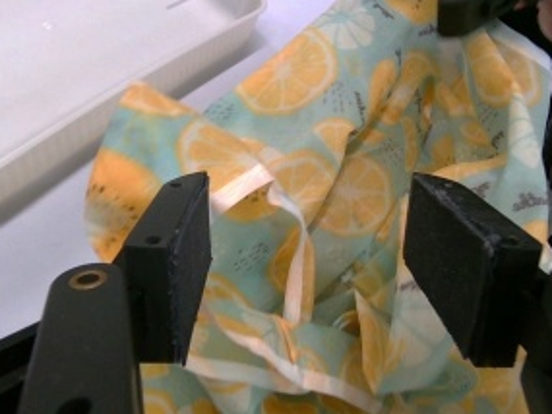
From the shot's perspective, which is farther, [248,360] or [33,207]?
[33,207]

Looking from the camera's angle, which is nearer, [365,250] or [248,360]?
[248,360]

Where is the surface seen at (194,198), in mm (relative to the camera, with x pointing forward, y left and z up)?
(94, 18, 2)

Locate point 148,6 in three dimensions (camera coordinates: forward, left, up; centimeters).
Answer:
(36.3, 11.3, 17.7)

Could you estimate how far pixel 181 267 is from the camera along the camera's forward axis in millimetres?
79

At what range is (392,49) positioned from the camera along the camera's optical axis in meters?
0.226

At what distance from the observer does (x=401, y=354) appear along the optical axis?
16.4 centimetres

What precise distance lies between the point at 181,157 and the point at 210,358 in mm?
76

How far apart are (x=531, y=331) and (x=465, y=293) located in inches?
0.47

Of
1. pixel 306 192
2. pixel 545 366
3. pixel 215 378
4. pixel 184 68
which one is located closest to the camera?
pixel 545 366

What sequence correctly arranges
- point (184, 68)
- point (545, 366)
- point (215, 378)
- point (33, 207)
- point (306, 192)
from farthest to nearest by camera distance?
point (184, 68), point (33, 207), point (306, 192), point (215, 378), point (545, 366)

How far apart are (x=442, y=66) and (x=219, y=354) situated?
7.43 inches

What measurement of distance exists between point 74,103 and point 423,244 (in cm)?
27.3

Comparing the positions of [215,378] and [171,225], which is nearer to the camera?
[171,225]

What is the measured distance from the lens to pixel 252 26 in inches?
14.80

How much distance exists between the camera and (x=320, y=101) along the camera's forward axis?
8.19 inches

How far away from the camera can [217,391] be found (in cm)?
16.1

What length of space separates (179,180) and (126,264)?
3.3 centimetres

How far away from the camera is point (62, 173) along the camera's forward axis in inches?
10.42

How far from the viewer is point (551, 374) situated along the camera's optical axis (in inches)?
2.71

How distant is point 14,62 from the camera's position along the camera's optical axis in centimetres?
28.8

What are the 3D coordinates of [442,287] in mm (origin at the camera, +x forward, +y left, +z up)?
(89, -35, -17)

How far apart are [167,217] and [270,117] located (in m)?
0.131
